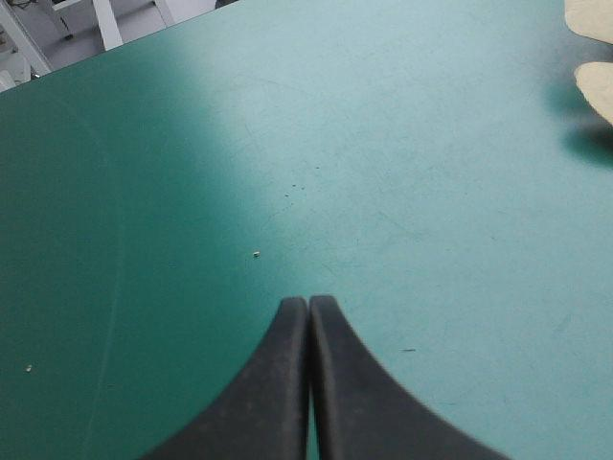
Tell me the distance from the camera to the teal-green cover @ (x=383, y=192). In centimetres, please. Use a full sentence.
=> The picture puts the teal-green cover @ (x=383, y=192) at a depth of 41.9 cm.
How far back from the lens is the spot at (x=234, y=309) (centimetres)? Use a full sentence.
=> Looking through the camera, the spot at (x=234, y=309) is about 36.9 cm away.
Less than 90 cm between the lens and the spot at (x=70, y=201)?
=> yes
